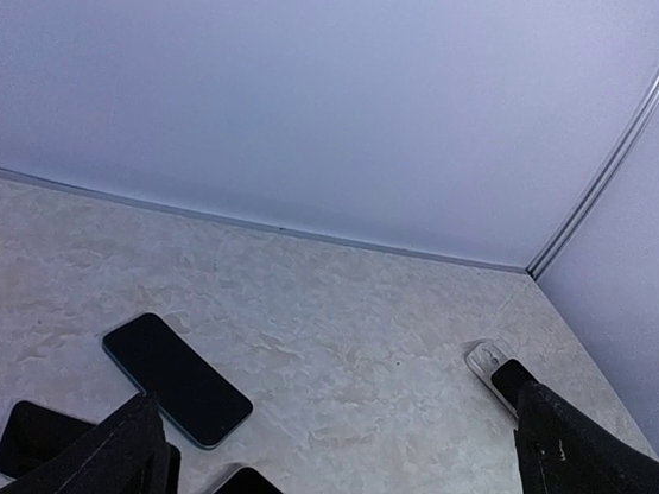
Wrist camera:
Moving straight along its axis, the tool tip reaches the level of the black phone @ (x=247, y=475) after ten centimetres.
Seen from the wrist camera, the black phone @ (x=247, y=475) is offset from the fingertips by seven centimetres left.
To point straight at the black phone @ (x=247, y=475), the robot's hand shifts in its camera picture down.
